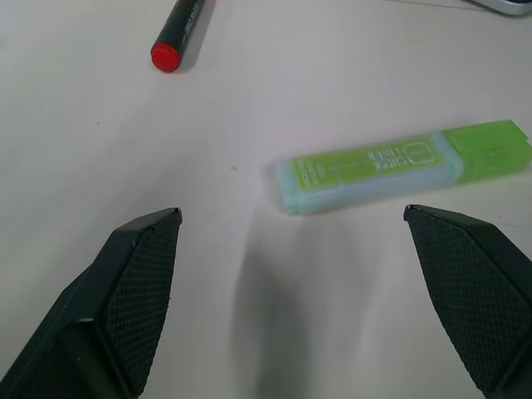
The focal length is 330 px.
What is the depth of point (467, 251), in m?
0.072
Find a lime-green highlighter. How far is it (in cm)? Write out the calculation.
Position in the image: (324, 182)
Opposite edges: (399, 140), (409, 193)
Span in pixels = √((409 - 399)² + (193 - 140)²) = 54 px
True span ≈ 2.5 cm
Depth = focal length · true span / span in pixels = 330 · 2.5 / 54 = 15.3 cm
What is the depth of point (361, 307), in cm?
12.4
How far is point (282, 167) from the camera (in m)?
0.147
